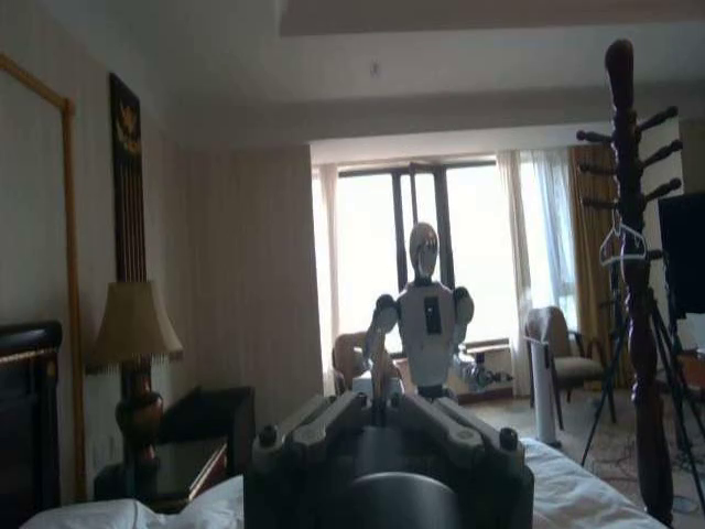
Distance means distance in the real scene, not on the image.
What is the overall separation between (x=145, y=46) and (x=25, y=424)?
187.9 cm

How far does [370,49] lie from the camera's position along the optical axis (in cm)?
265.5

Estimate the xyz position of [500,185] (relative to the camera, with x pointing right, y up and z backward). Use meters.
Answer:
(1.883, 0.817, -4.720)

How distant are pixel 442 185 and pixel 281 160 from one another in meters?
2.274

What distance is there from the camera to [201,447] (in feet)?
6.605

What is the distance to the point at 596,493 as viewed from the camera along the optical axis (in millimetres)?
1181

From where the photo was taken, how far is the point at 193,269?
327.5 centimetres

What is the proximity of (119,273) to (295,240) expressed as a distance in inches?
62.26

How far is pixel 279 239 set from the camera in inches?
134.60

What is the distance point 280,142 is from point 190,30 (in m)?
1.139

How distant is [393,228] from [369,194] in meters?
0.461

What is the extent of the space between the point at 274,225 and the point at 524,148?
2.975 metres

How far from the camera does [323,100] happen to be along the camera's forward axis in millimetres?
3273

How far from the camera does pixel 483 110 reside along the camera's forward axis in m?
3.465

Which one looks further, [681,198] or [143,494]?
[681,198]

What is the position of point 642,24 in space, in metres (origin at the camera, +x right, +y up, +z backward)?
(2.137, 1.369, -2.677)

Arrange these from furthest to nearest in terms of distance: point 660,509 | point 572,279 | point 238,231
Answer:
point 572,279
point 238,231
point 660,509

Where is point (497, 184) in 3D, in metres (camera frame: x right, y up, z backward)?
(1.879, 0.846, -4.823)

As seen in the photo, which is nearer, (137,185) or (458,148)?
(137,185)

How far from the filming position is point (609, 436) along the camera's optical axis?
2.931 metres

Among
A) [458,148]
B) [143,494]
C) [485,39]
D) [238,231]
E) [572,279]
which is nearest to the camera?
[143,494]

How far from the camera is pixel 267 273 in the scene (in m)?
3.368

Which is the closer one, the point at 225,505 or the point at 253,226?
the point at 225,505
